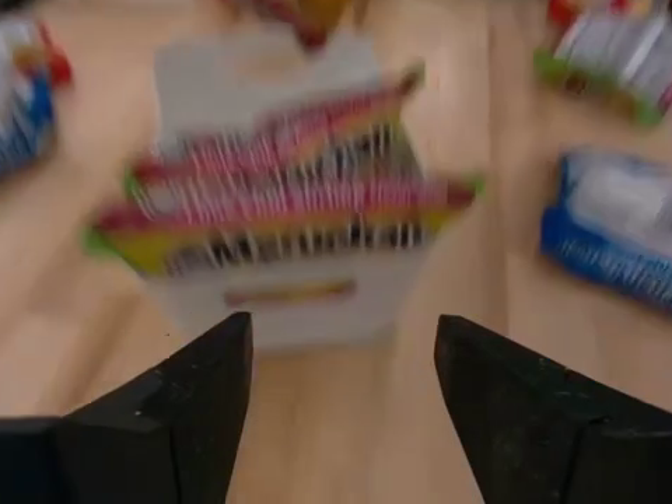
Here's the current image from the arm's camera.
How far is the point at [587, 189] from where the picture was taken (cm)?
27.5
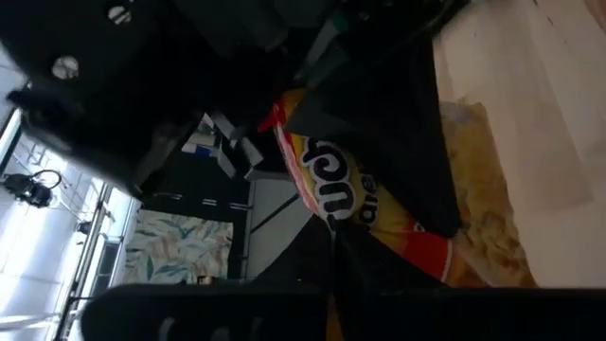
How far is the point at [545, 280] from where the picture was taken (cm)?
24.0
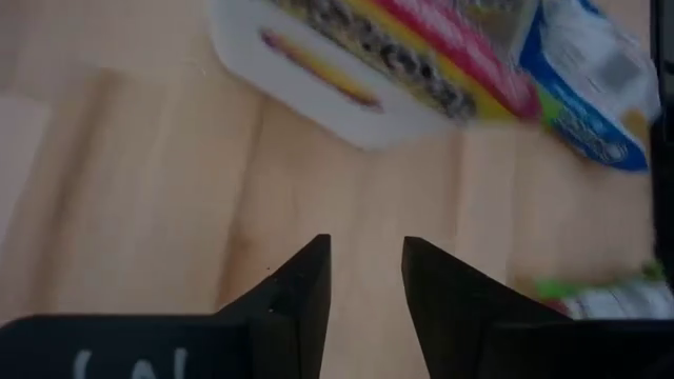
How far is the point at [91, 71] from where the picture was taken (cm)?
17.0
